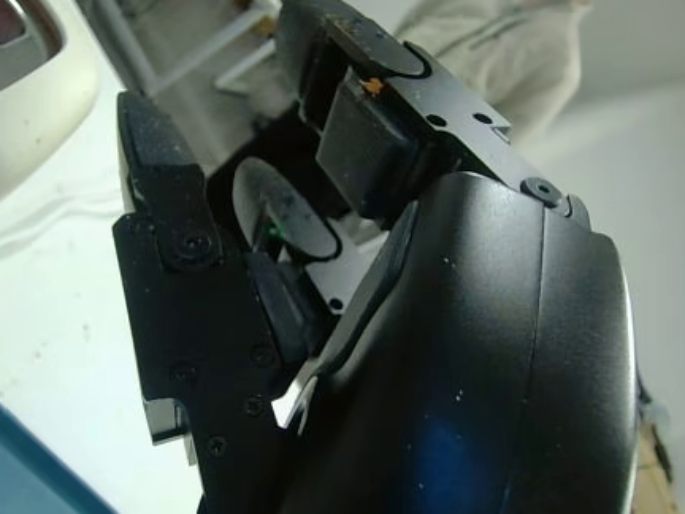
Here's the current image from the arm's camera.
closer to viewer the spot at pixel (43, 287) vs the spot at pixel (208, 460) ... The spot at pixel (208, 460)
depth of the spot at pixel (32, 351) ... 0.271 m
the spot at pixel (24, 490)/the spot at pixel (657, 287) closer to camera ... The spot at pixel (24, 490)
the spot at pixel (133, 29) to the spot at pixel (208, 460) dist ... 3.186 m
the spot at pixel (657, 287) → the spot at pixel (24, 490) length ... 3.407 m
